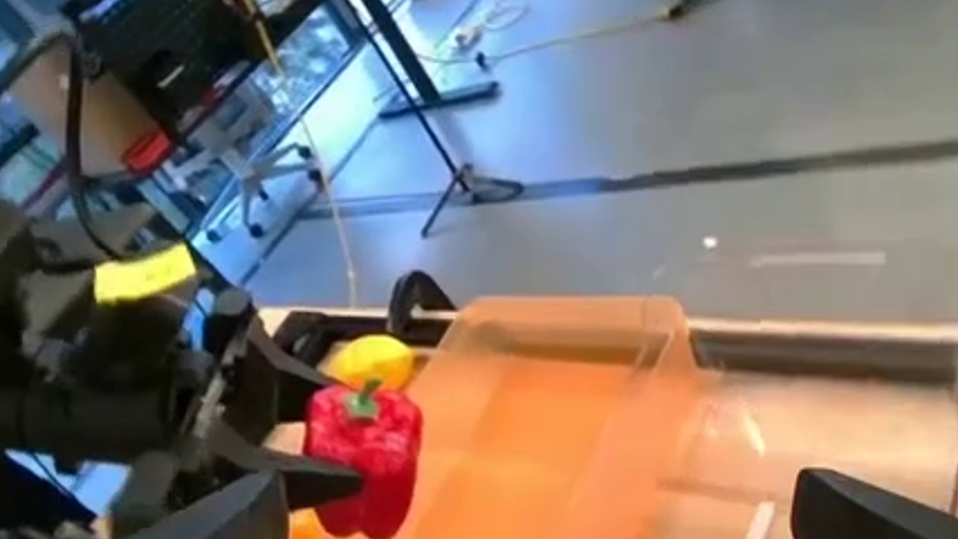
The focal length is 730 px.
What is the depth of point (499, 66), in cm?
339.2
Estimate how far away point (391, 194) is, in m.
3.066
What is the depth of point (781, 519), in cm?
40.6
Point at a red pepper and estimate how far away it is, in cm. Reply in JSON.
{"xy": [366, 423], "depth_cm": 37.1}
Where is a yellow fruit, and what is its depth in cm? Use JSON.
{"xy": [375, 355], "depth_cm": 63.1}
